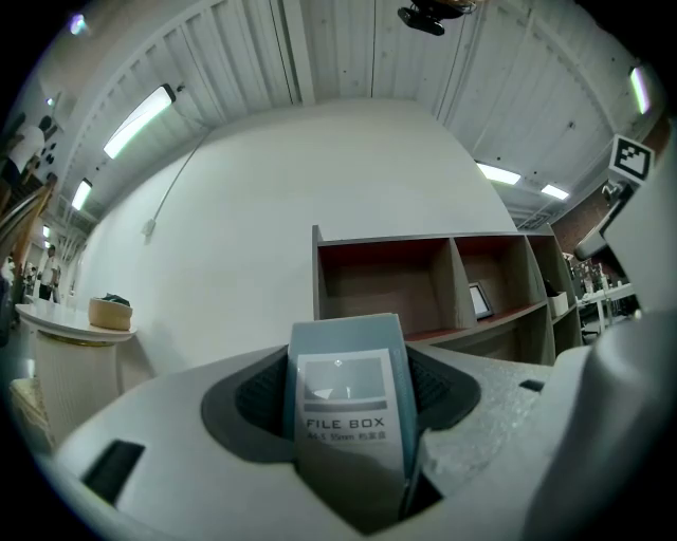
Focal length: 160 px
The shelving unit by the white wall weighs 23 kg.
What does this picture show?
It shows a wide-angle view from a gripper holding a box in a large, bright room with a white wall and open shelves.
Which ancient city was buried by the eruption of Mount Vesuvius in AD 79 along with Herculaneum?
Pompeii was buried by that eruption.
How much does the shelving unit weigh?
23 kg
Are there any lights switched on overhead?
Yes, several ceiling lights are on.
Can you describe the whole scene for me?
A gripper is holding a box in front of a plain white wall, with a shelving unit to the right and a pale stand with a basket-like container on the left. Long bright lights hang from a white ribbed ceiling. Other furniture and a person can be seen farther back at the edges of the room.
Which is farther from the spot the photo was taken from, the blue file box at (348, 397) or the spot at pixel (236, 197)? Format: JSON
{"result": "spot at pixel (236, 197)"}
